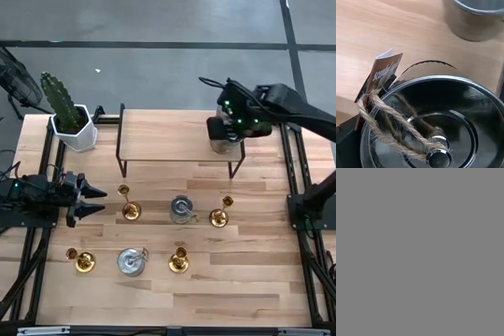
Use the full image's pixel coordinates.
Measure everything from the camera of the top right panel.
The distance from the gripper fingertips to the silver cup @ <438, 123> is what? 0.031 m
